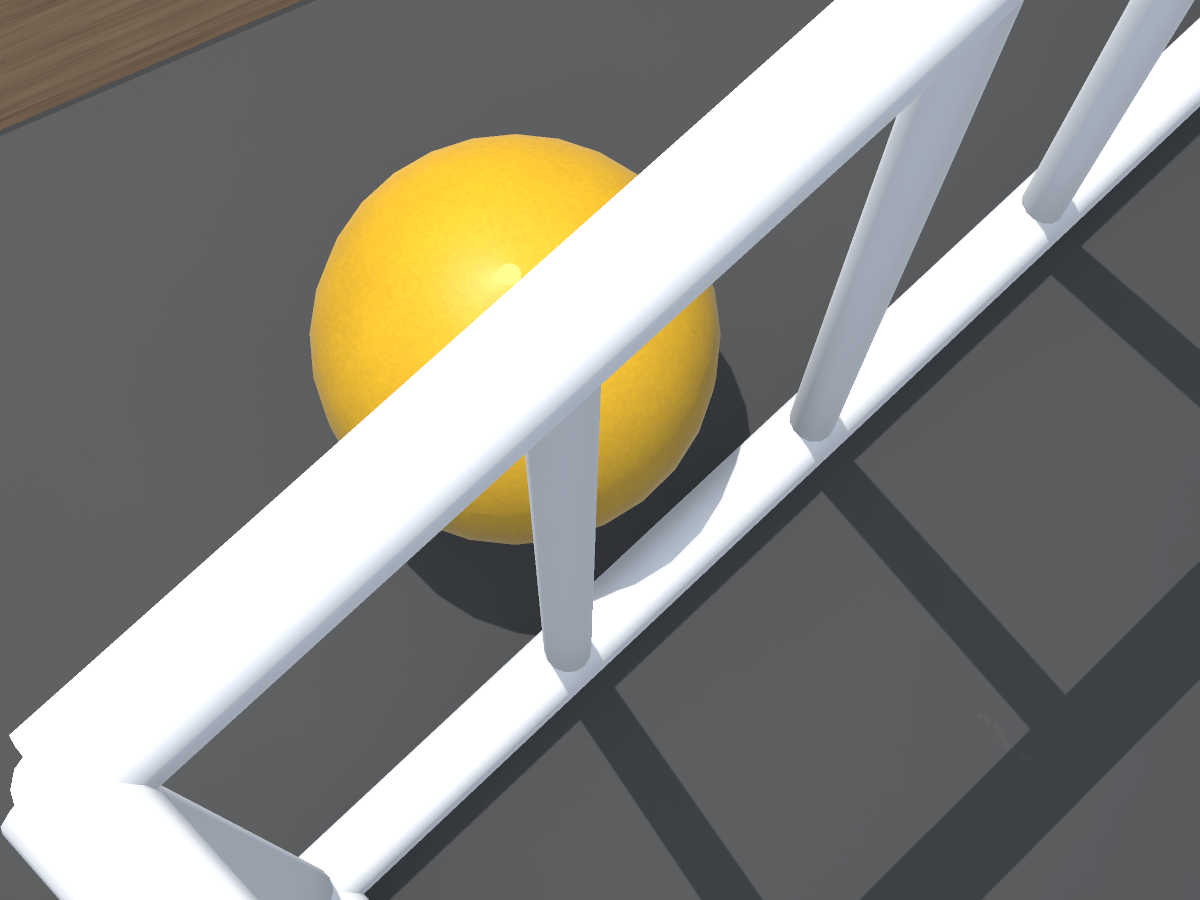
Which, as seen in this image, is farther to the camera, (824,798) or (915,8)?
(824,798)

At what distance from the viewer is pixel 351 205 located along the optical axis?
14.20 inches

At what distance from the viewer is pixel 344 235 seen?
0.313 metres

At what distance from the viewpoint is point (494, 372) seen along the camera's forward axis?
169mm

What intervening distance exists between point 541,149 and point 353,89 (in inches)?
2.66

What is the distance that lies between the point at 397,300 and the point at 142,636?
13.7 cm

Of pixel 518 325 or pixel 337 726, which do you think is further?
pixel 337 726

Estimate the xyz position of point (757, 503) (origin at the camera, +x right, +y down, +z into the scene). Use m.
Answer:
(0.024, 0.008, 0.337)

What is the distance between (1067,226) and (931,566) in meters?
0.059

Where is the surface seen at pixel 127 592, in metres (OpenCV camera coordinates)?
(-0.075, 0.023, 0.344)

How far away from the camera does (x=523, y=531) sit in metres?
0.312

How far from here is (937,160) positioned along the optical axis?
22.6 cm

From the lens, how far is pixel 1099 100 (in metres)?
0.303

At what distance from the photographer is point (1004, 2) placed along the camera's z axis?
18.1 centimetres

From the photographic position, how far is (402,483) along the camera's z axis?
0.167 metres

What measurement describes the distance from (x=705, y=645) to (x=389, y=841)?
58 mm

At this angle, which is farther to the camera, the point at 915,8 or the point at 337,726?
the point at 337,726

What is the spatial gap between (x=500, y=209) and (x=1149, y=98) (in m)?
0.119

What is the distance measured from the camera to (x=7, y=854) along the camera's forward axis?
33.4 centimetres

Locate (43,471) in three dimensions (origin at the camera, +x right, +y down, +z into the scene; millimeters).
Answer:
(-89, 3, 349)
